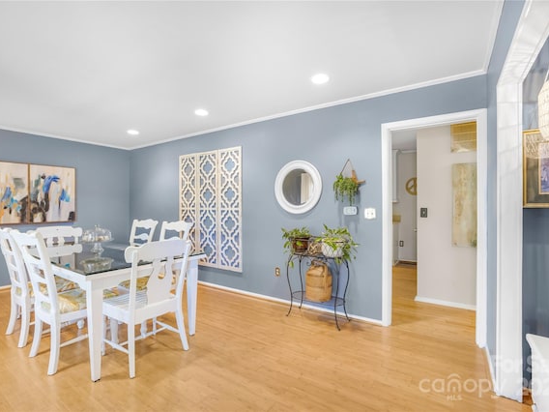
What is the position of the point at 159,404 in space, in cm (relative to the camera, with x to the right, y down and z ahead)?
(-71, 123, 181)

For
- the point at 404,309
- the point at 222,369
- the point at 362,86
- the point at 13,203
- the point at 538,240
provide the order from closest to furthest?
the point at 538,240 < the point at 222,369 < the point at 362,86 < the point at 404,309 < the point at 13,203

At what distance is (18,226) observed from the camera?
4.36m

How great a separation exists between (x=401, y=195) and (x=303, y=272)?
384 centimetres

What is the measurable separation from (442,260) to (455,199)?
780 millimetres

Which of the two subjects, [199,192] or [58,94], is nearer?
[58,94]

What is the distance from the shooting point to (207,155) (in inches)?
174

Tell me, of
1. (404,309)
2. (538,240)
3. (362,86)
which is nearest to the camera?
(538,240)

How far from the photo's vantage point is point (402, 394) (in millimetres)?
1881

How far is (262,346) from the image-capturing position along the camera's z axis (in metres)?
2.54

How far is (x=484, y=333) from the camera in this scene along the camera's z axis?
244 cm

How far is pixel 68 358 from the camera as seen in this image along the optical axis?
2.37 m

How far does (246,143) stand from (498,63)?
2806 mm

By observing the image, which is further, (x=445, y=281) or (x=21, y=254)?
(x=445, y=281)

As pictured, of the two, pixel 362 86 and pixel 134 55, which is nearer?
pixel 134 55

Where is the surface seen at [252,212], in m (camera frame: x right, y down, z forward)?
(-0.29, 0.09, 3.92)

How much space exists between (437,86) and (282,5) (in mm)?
1759

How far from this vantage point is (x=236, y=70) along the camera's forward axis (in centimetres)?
247

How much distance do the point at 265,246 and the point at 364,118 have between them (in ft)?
6.45

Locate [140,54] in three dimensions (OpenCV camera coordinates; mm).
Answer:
(-1019, -1153, 2227)

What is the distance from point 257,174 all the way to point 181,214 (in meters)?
1.67

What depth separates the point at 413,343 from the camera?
2563 millimetres

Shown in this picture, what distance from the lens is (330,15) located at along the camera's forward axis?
1775 millimetres
